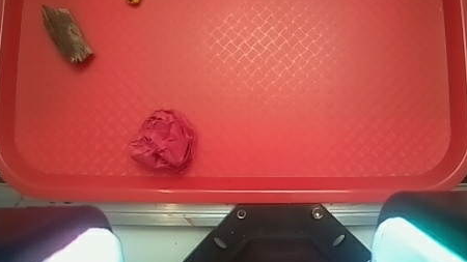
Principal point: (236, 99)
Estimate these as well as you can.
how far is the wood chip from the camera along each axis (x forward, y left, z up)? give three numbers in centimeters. (28.6, 14.3, 5.5)
